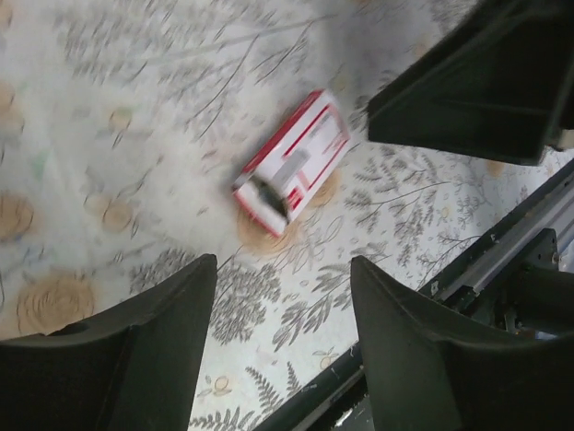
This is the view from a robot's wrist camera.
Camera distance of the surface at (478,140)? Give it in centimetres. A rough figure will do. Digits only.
17
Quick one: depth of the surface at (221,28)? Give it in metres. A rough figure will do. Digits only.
0.18
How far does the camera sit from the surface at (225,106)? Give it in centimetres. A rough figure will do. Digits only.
18
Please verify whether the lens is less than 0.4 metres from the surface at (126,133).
yes
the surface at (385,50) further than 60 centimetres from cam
no
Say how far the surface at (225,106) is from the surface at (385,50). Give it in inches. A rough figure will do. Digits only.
5
